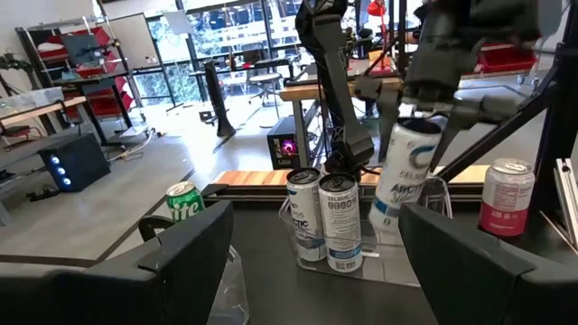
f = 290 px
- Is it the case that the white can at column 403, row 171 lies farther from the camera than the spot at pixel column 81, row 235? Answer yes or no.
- No
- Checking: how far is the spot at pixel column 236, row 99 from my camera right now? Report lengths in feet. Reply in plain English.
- I'd estimate 16.3ft.
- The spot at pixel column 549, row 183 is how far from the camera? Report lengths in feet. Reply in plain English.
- The camera is 1.7ft from the spot at pixel column 549, row 183.
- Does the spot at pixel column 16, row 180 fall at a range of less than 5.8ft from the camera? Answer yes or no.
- No
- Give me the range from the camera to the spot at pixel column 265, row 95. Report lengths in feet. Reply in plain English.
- Roughly 15.9ft from the viewpoint.
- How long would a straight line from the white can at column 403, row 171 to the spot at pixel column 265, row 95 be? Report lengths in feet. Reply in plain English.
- They're about 15.3ft apart.
